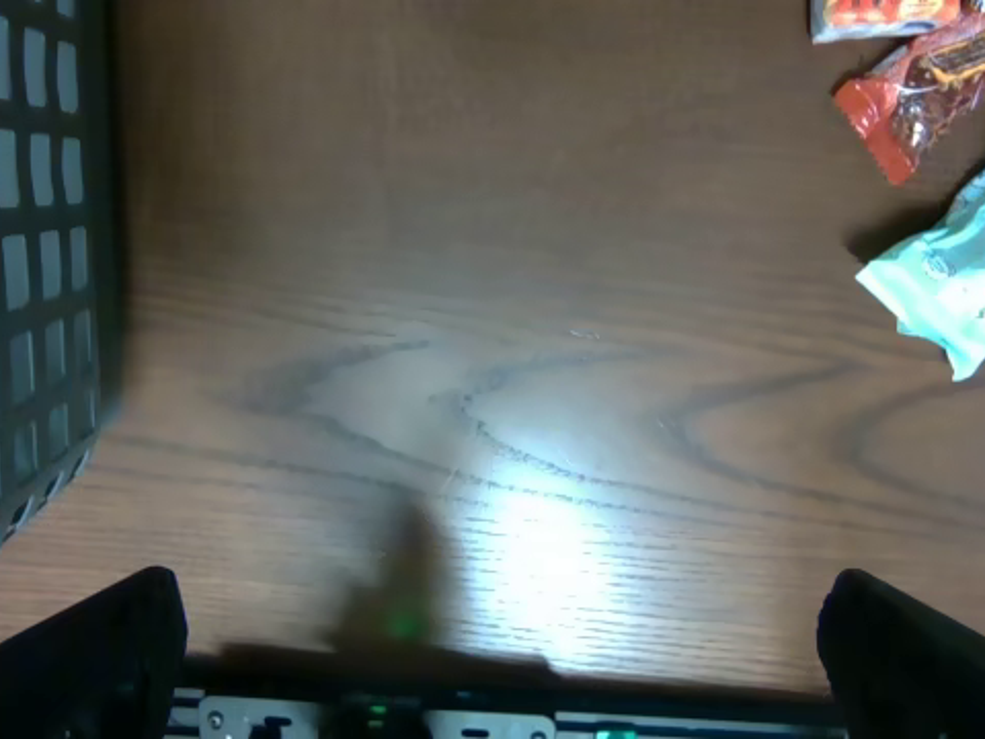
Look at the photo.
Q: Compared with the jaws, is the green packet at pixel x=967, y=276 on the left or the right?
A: My answer: right.
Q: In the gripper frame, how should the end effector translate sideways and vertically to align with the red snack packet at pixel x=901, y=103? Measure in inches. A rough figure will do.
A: You'd move 7 inches right and 2 inches up.
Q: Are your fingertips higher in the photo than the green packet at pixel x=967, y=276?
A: No.
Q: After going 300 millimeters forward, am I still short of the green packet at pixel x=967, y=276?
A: No
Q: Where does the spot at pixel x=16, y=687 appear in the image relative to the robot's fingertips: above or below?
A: The spot at pixel x=16, y=687 appears below the robot's fingertips in the image.
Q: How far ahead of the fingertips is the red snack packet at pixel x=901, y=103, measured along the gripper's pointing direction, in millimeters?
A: Still 249 millimeters.
